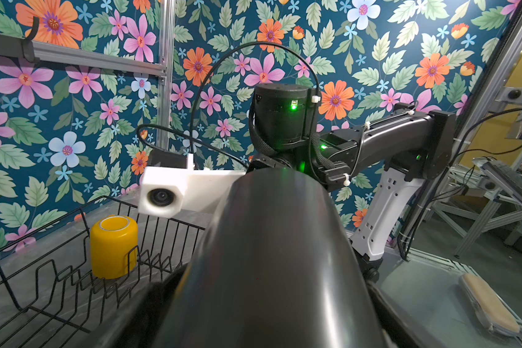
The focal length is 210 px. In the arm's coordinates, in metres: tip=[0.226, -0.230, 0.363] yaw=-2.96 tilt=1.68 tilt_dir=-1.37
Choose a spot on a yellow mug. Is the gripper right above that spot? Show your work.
Yellow mug: at (113, 245)
Spot straight below the gripper: below the picture
Gap right in the picture: about -0.246 m
Gap up in the picture: about 0.269 m
Picture right, in the arm's axes = (cos(yaw), sin(yaw)) = (cos(-2.96), sin(-2.96)) = (-0.984, -0.181)
Picture up, in the arm's axes = (-sin(yaw), cos(yaw)) = (0.181, -0.984)
Move = gap right * picture right + gap up * picture up = -0.246 * (-0.984, -0.181) + 0.269 * (0.181, -0.984) = (0.291, -0.220) m
New position = tip + move = (0.226, -0.230) + (0.291, -0.220) = (0.517, -0.450) m
Length of the move = sqrt(0.291^2 + (-0.220)^2) = 0.365 m
Lined up (within 0.02 m)? 0.365 >= 0.02, so no
